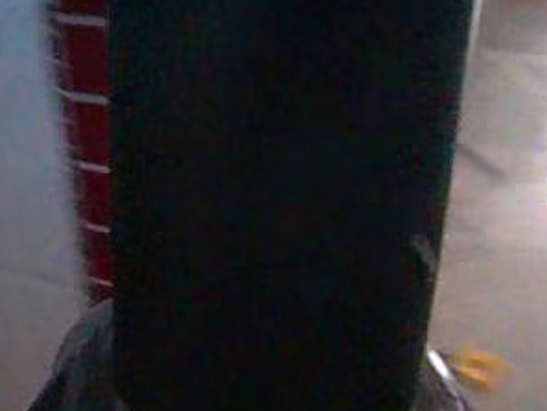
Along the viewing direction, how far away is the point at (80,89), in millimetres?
Around 453 millimetres.
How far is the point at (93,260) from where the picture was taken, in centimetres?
Around 52.9 centimetres.
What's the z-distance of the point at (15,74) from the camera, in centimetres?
Around 47.7 centimetres.
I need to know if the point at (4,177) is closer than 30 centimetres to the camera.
No.
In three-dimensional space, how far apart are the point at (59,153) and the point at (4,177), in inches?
Around 2.5 inches.
